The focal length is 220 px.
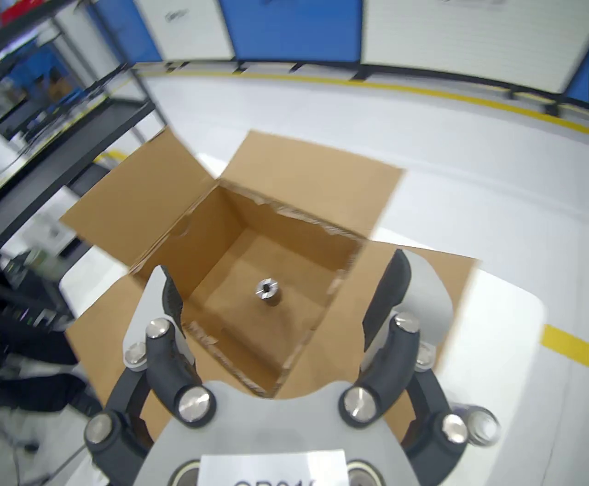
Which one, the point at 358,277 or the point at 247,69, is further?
the point at 247,69

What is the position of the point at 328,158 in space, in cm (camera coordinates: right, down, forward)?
(5.9, -13.6, 36.5)

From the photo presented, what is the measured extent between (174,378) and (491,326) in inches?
18.76

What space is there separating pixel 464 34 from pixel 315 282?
2.176m

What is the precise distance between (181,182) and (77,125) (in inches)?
30.69

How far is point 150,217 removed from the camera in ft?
1.214

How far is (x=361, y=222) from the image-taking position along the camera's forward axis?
31.2 cm

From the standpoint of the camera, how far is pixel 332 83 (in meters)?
2.066

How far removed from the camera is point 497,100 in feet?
5.158

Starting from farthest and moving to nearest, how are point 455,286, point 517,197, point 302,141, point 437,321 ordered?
point 517,197
point 302,141
point 455,286
point 437,321

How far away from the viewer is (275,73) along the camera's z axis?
2.363m

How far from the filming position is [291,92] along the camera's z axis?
6.916 feet

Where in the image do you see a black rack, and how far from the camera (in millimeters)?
(87, 121), 777 millimeters

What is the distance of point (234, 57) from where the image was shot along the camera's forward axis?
2.521m

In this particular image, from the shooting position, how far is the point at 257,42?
2244mm

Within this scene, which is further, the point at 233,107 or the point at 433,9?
the point at 233,107

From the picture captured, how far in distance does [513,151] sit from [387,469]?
1974mm

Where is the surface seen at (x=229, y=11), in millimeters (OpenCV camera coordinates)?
(-650, -2359, 2090)
